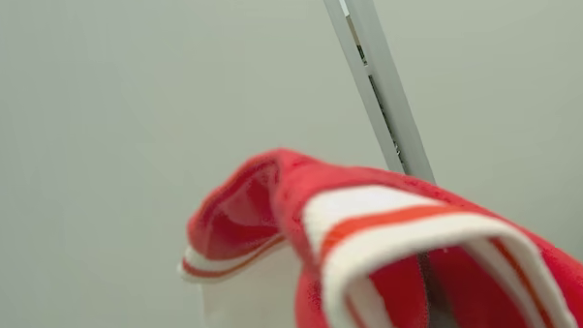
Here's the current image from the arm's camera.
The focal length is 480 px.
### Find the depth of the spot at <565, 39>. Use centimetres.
Maybe 98 centimetres.

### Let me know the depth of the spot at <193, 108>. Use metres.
Estimated at 0.58 metres.

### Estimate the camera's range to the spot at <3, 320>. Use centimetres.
47 centimetres.

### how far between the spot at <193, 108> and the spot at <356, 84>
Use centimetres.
approx 25 centimetres

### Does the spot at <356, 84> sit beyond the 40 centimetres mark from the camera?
Yep

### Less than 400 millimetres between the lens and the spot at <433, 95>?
Nope

